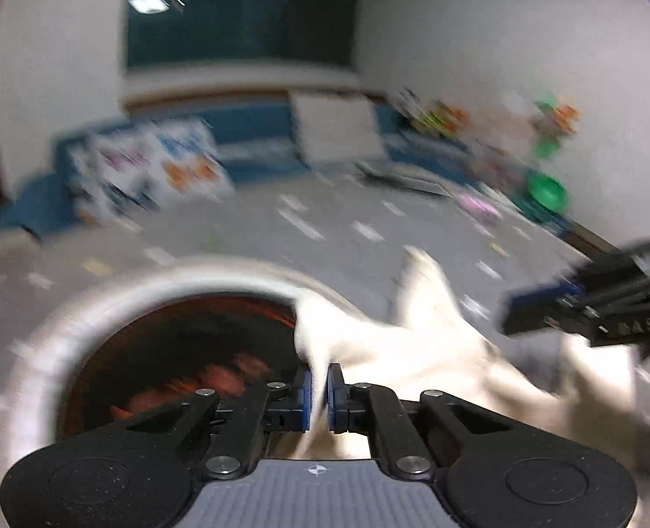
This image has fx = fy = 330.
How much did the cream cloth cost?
I can't tell the cloth's price from the photo.
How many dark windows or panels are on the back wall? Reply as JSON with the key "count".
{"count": 1}
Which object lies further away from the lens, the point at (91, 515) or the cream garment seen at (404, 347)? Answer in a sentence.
Comparing how far the point at (91, 515) and the cream garment seen at (404, 347) are from the camera, the farther is the cream garment seen at (404, 347).
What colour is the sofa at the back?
Blue
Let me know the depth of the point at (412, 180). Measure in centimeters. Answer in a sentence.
The point at (412, 180) appears at a camera distance of 57.5cm.
